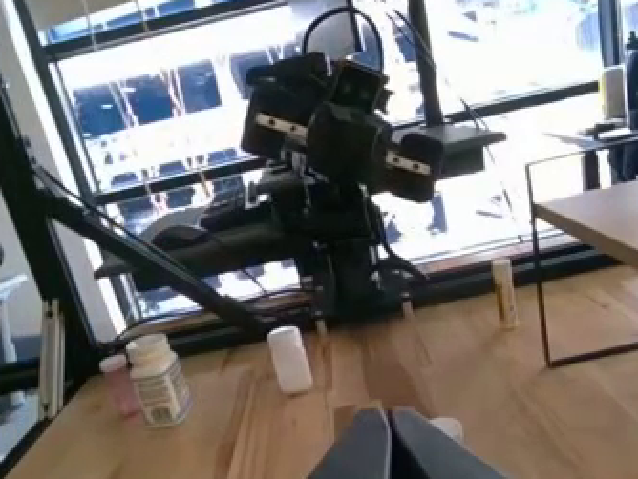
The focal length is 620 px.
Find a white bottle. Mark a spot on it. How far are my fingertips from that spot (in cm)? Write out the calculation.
Where the fingertips would meet: pixel (396, 432), depth ≈ 10.9 cm
White bottle: pixel (159, 382), depth ≈ 58.2 cm
Forward = object depth - fingertip depth = 58.2 - 10.9 = 47.3 cm
Right of the fingertips ≈ -17.7 cm
Down from the fingertips ≈ 3.3 cm
Straight-line distance = √(forward² + right² + down²) = √(47.3² + (-17.7)² + 3.3²) = 50.6 cm
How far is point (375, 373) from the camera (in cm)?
61.3
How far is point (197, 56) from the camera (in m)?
3.050
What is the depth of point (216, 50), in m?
3.042
